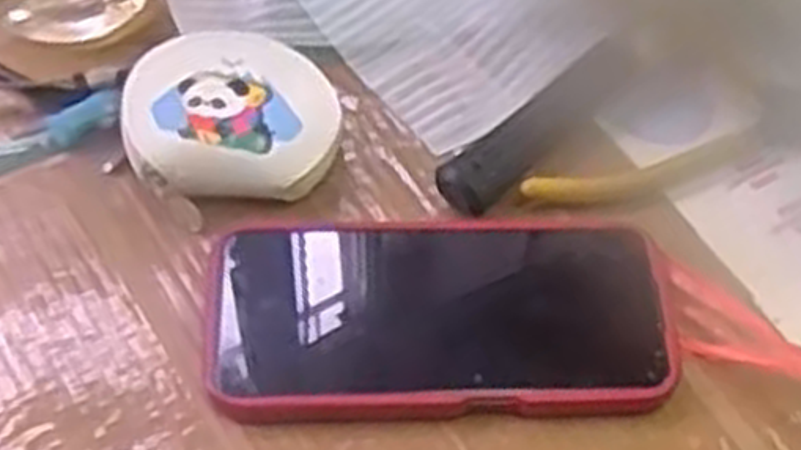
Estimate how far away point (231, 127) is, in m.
0.462
